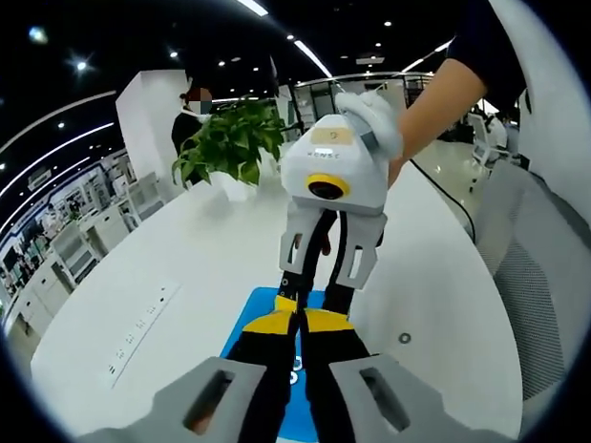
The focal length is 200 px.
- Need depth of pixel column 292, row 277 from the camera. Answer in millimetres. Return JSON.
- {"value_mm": 162}
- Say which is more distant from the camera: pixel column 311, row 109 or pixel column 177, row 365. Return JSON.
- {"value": "pixel column 311, row 109"}
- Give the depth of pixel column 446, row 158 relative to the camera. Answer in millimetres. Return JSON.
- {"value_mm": 3051}
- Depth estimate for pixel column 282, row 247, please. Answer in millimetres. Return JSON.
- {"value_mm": 173}
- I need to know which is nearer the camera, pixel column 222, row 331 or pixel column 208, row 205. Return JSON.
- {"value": "pixel column 222, row 331"}
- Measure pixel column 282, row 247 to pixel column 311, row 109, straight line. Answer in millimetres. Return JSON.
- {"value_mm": 6029}
